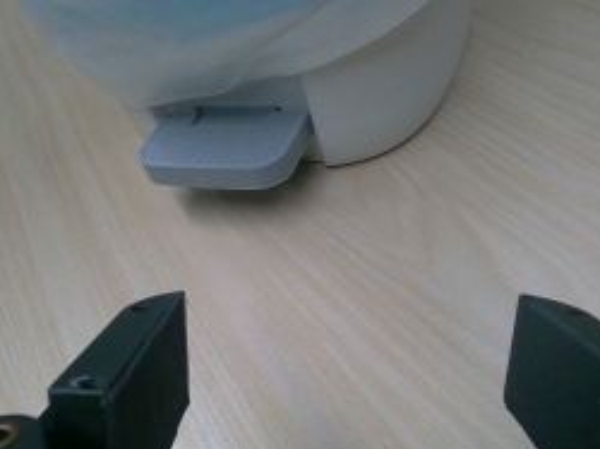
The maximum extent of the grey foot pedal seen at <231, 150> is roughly 0.07 meters.
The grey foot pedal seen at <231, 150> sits 0.20 meters from the camera.
